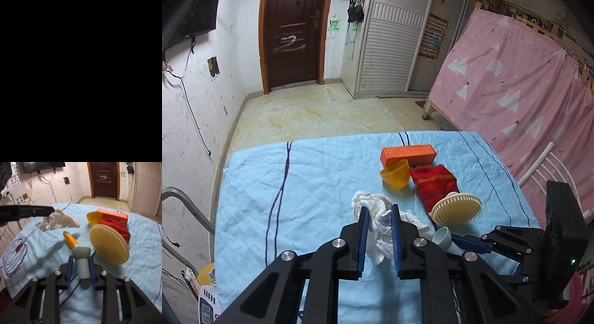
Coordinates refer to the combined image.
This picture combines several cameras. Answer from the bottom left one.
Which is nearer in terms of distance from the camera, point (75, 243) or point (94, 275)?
point (94, 275)

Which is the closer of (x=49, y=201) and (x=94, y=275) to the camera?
(x=94, y=275)

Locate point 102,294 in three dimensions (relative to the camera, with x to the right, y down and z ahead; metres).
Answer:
(0.034, 0.080, 0.096)

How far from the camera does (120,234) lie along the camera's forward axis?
14.1 centimetres

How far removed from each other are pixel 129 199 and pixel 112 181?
0.728 m

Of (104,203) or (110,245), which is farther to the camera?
(104,203)

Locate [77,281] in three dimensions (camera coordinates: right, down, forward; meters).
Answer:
(-0.007, 0.064, 0.115)

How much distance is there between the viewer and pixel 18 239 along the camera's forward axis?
0.210 metres

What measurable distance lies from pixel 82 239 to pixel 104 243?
0.067 meters

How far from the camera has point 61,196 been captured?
1314 millimetres

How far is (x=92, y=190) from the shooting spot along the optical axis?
1.973 meters

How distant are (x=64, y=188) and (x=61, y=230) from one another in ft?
5.242

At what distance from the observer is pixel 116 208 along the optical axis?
5.348 feet

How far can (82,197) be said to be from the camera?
2.182 meters

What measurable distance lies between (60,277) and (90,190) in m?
2.603

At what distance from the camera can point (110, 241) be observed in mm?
104

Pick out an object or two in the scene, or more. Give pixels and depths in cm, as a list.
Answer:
- orange brush [78,253]: 11.2 cm
- round comb [109,245]: 10.9 cm

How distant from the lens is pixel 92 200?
2094mm
